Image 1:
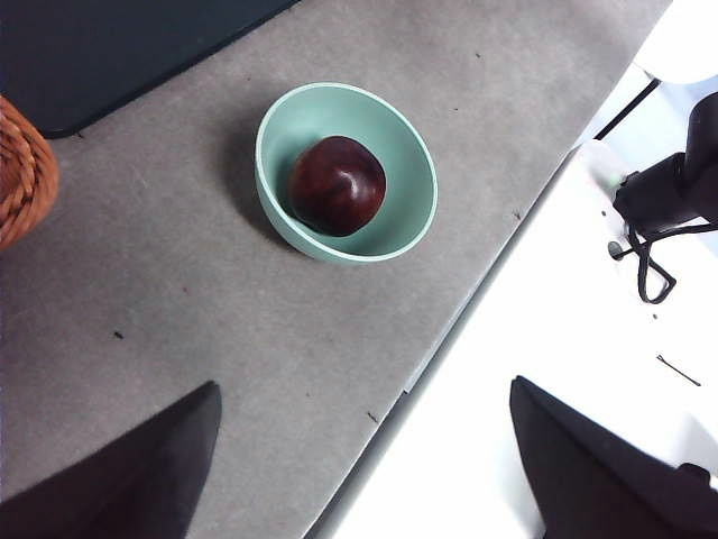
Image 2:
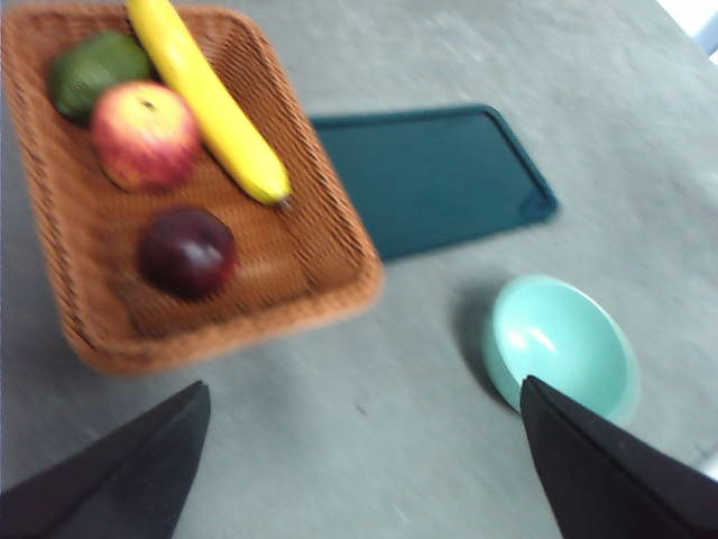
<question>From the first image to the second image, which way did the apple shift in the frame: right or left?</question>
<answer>Left.</answer>
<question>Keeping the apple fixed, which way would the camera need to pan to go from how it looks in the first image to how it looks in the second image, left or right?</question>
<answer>Right.</answer>
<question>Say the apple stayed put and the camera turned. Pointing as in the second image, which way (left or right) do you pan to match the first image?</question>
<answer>Left.</answer>
